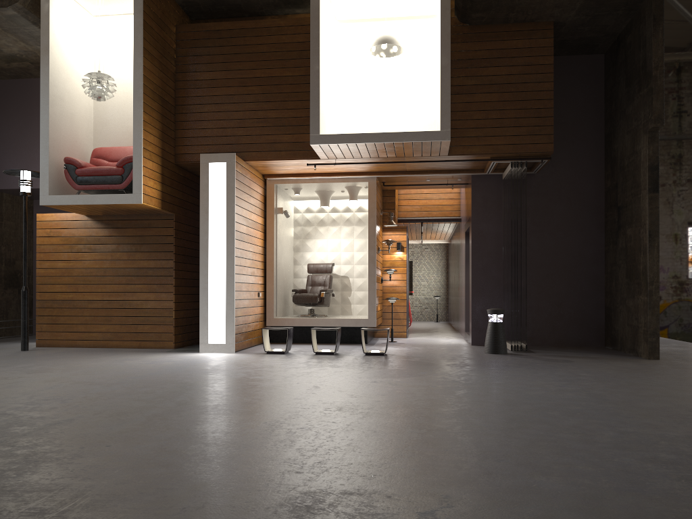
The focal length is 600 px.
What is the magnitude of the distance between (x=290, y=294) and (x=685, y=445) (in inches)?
366

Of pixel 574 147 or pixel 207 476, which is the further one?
pixel 574 147

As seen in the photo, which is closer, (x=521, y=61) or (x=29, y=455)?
(x=29, y=455)

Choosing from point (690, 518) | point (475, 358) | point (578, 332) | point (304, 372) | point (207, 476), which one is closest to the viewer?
point (690, 518)

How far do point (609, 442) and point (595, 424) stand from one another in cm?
53

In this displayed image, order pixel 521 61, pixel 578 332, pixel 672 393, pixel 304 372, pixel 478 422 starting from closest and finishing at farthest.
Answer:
pixel 478 422, pixel 672 393, pixel 304 372, pixel 521 61, pixel 578 332

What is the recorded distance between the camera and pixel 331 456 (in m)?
3.37

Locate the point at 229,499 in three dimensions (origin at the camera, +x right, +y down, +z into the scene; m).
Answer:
(-0.52, 0.93, 2.66)

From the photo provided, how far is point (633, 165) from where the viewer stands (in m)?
8.94

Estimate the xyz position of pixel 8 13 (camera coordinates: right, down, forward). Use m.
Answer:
(-5.03, -4.10, 8.91)

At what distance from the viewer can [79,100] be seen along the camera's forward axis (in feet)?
31.8

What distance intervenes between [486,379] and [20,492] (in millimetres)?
4730

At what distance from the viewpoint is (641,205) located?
861 centimetres

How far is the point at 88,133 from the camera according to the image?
32.6 feet

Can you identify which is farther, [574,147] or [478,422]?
[574,147]

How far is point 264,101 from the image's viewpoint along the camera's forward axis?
9691 mm

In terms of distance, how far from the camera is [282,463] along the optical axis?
323 centimetres

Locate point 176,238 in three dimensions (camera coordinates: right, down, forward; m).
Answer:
(-2.81, -0.85, 9.90)

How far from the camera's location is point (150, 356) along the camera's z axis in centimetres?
870

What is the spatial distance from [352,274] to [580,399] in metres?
7.60

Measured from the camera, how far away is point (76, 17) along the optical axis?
9585 millimetres

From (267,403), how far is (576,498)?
2846mm

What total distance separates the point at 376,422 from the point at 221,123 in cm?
697
